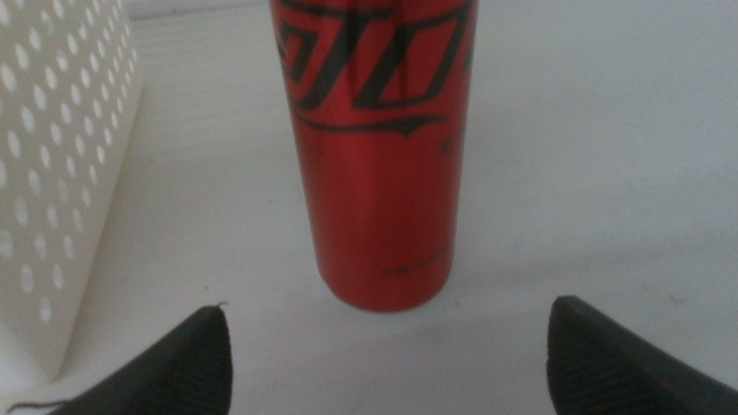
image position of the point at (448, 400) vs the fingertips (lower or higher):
lower
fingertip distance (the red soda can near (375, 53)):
67 mm
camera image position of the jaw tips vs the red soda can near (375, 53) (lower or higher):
lower
